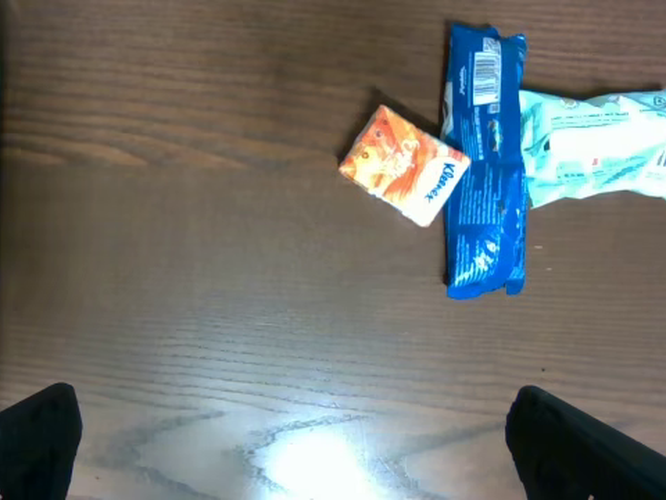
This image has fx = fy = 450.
Suppose the picture is drawn on a screen starting at its bottom row. Which shows up first, the barcode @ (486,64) or the orange pack?
A. the barcode B. the orange pack
B
Relative to the blue packet @ (486,209), is the camera's pointing error a rightward one?
A. no B. yes
A
